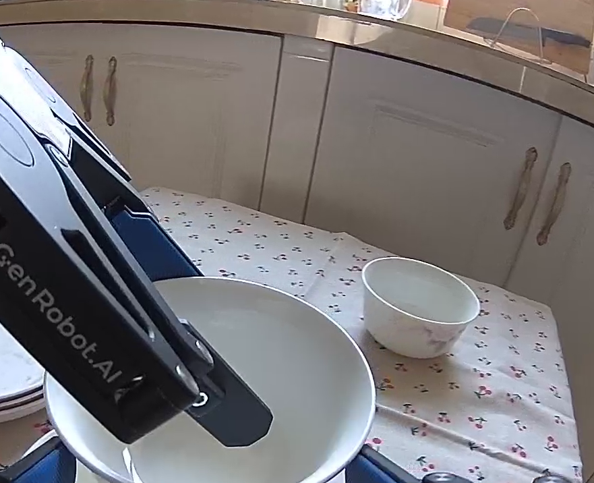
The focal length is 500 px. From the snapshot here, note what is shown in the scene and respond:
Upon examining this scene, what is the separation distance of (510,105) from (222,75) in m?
0.492

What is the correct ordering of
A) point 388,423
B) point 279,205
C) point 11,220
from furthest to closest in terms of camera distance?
point 279,205, point 388,423, point 11,220

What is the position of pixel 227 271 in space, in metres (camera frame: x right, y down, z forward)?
(-0.071, 0.030, 0.509)

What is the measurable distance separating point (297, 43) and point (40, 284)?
80.8 cm

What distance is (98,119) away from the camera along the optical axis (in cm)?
97.7

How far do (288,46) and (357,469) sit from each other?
2.613ft

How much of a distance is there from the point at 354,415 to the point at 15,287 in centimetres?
10.5

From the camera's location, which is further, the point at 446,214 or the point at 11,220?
the point at 446,214

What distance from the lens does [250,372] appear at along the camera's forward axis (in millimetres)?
179

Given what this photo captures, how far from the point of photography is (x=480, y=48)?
675 mm

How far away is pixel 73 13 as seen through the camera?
864mm

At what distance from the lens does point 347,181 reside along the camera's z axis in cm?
86.7

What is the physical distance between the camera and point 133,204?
0.194 meters

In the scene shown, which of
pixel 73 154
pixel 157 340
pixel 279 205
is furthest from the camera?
pixel 279 205

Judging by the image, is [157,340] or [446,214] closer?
[157,340]

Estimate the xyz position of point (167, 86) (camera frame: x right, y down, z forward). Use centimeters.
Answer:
(-23.4, -30.2, 90.6)

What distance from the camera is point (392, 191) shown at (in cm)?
84.7

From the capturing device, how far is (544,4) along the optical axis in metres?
1.004

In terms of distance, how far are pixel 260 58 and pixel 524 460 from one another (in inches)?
28.95

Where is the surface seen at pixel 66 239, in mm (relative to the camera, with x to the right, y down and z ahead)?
(-42, -1, 86)

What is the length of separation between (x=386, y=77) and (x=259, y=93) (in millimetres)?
224

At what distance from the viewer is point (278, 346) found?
180 mm

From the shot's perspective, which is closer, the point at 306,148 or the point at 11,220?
the point at 11,220
